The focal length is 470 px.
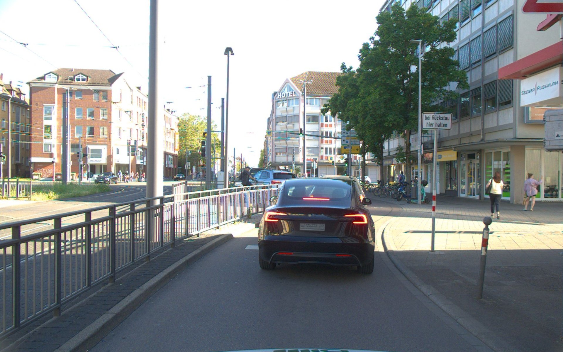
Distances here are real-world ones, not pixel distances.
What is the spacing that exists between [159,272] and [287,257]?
1.82 meters

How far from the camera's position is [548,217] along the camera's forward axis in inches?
742

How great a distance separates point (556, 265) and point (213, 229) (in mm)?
7296

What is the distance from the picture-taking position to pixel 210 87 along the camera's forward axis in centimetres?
2593

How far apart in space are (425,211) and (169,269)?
47.7ft

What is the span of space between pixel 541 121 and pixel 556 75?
1897 cm

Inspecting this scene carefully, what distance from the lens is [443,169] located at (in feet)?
120

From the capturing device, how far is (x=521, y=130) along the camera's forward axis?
25563mm

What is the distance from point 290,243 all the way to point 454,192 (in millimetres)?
29661

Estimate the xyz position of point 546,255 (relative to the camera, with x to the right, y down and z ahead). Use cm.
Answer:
(479, 145, 873)

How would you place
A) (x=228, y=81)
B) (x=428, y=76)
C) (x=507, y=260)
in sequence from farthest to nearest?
(x=428, y=76) → (x=228, y=81) → (x=507, y=260)

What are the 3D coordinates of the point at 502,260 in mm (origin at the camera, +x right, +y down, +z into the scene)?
(3861, 1479, 8434)

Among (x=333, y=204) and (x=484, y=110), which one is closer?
(x=333, y=204)

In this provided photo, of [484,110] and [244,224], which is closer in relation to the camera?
[244,224]

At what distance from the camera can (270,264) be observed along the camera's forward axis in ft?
24.8

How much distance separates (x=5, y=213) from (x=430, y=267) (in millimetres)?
14700

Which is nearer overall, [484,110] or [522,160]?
[522,160]

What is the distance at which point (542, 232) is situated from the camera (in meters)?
12.8

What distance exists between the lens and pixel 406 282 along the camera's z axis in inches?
273

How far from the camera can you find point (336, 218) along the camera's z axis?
268 inches

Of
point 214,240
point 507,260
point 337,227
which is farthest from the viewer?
point 214,240

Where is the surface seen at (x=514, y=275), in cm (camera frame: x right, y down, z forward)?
(340, 146, 706)

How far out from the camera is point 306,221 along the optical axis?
6.83m
